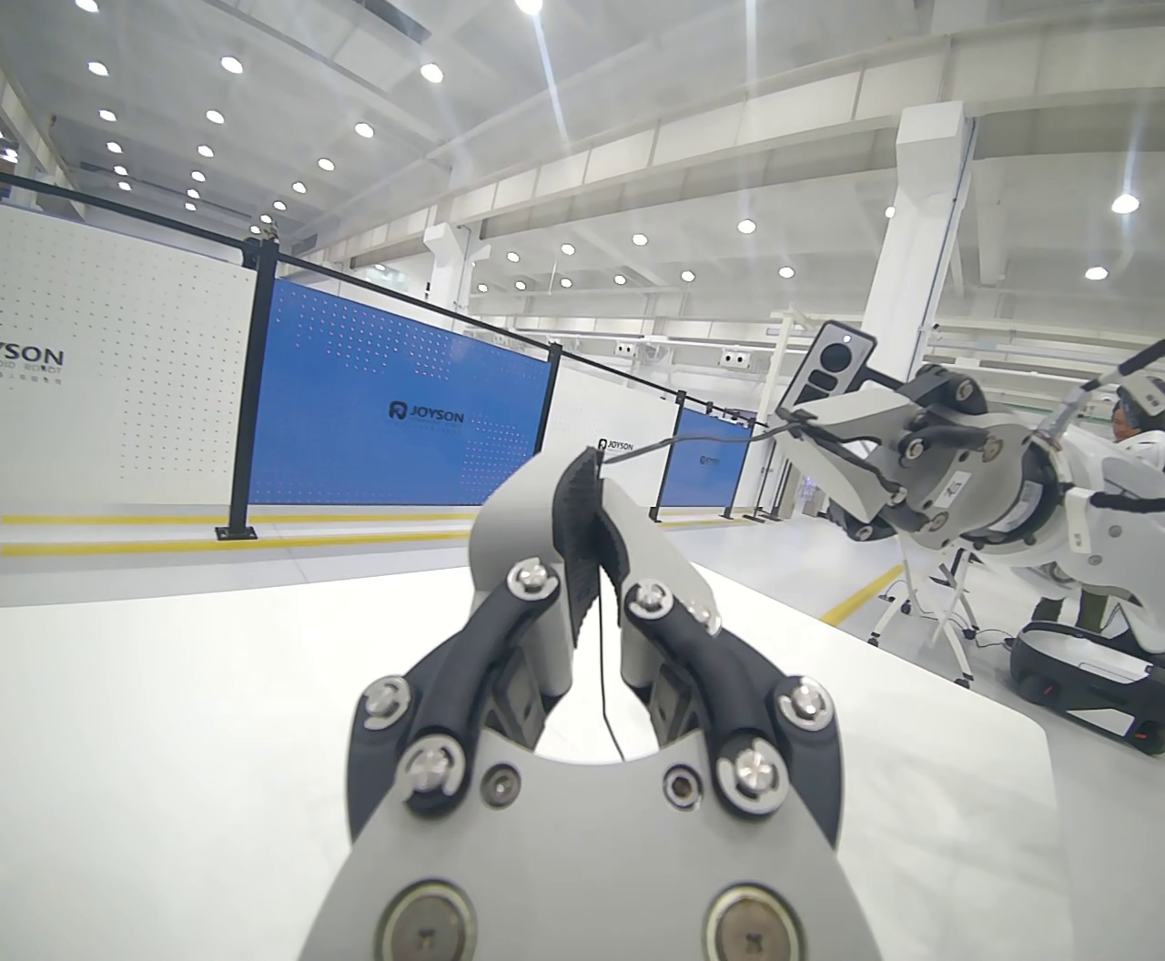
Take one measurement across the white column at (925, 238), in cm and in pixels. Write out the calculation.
Real size ≈ 47.8 cm
Edge pixels: (886, 232), (953, 244)
Size in pixels = √((953 - 886)² + (244 - 232)²) = 68 px
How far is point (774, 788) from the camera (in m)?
0.063
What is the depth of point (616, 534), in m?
0.119
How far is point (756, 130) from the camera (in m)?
3.664
